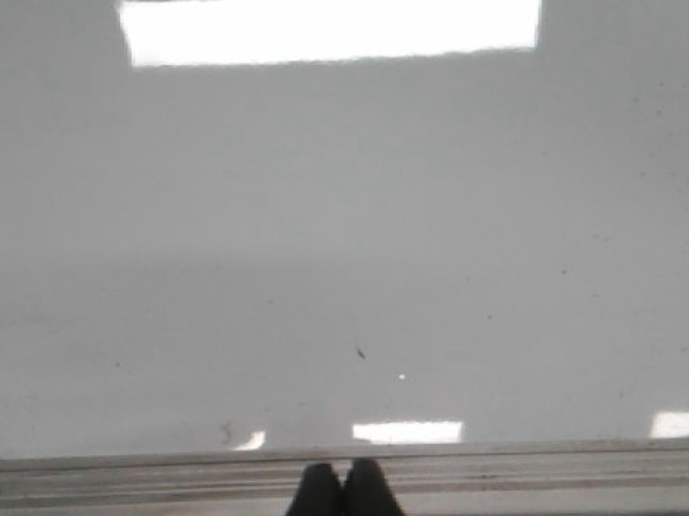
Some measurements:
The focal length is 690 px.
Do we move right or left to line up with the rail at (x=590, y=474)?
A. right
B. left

A

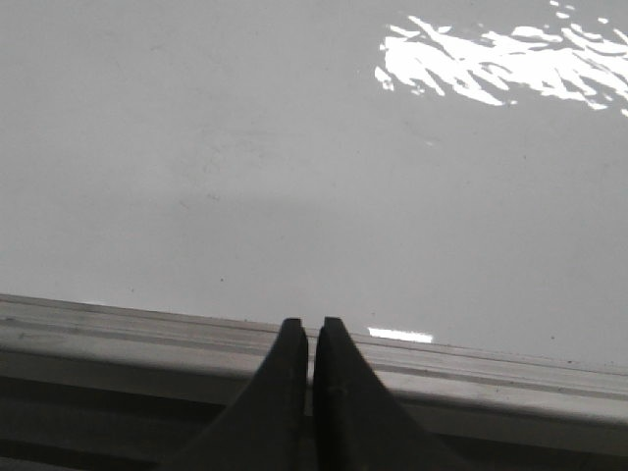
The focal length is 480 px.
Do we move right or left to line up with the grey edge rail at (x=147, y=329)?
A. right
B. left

B

